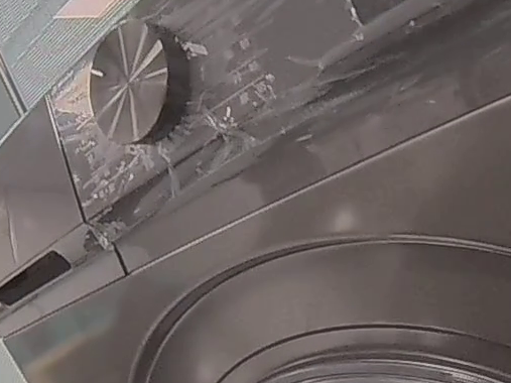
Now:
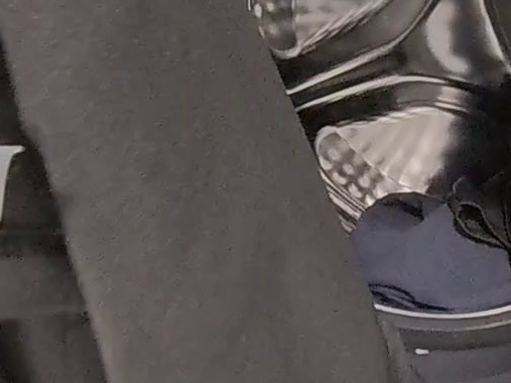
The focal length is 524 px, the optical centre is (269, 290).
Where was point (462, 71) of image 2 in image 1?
hidden
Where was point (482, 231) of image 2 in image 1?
out of view
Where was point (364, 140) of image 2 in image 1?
out of view
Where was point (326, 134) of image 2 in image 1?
out of view
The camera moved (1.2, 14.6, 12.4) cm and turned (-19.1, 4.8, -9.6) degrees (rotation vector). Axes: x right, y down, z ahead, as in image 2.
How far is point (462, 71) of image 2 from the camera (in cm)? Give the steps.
Same point in image 1: hidden, so can't triangulate
Depth by eye ≈ 44.0 cm
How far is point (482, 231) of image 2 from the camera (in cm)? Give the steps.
Same point in image 1: out of view, so can't triangulate
Depth by eye ≈ 37.3 cm
